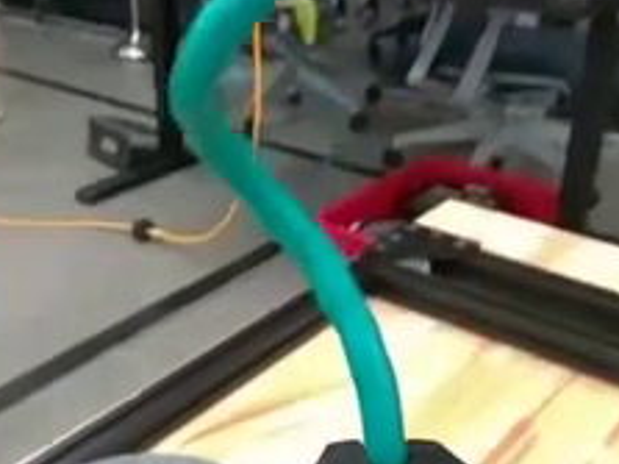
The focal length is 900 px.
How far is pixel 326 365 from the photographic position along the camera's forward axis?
0.54 metres

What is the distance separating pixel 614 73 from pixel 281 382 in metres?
1.76

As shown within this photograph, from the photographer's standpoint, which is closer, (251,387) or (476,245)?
(251,387)

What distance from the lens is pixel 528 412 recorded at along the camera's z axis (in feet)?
1.64

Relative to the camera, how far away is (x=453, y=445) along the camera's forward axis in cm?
47.2

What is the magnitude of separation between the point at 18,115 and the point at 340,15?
1.35 meters

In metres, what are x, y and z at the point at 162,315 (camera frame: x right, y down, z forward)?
(-0.363, 0.209, 2.202)

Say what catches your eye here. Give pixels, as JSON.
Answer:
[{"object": "green cord", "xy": [378, 412]}]

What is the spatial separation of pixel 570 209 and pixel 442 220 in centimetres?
155.6

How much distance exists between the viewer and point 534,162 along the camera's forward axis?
273.2 cm

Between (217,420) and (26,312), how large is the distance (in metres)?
1.85

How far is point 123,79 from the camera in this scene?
4.16m

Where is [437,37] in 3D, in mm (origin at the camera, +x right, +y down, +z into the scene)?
(386, -582, 2827)

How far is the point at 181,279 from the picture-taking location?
2.40 meters

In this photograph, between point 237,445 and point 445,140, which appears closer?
point 237,445

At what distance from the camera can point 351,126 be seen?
3.47 m

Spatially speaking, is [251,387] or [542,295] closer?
[251,387]

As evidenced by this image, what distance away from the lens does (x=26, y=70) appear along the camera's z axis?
4.24 metres
